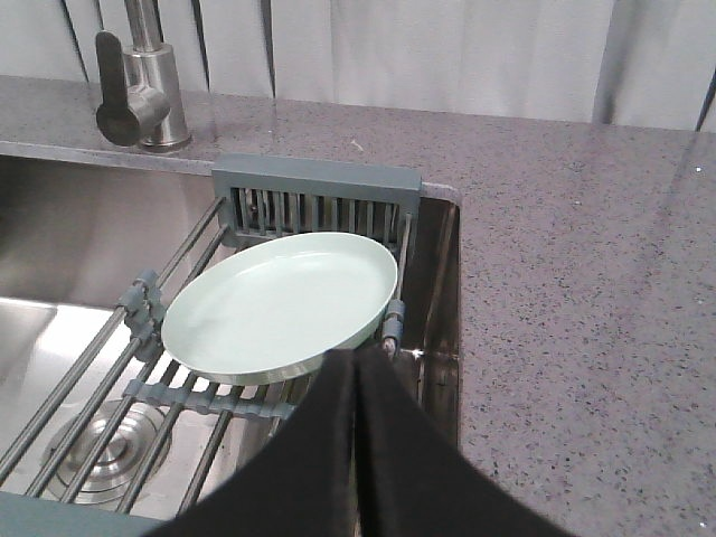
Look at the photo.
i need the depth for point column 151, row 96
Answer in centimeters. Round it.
About 51 centimeters from the camera.
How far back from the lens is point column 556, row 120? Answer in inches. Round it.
I'd say 25 inches.
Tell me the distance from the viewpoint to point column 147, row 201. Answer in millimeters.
It's about 563 millimeters away.
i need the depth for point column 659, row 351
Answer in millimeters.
That's 330 millimeters.
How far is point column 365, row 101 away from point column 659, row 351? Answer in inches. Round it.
Just about 17 inches.
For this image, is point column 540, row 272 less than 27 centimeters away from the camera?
no
